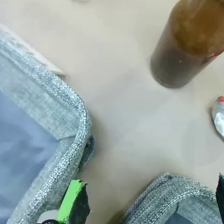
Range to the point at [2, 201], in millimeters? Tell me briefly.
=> 243 millimeters, roughly.
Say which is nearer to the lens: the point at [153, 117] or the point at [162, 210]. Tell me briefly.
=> Should be the point at [162, 210].
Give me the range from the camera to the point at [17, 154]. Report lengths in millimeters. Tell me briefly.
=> Close to 253 millimeters.
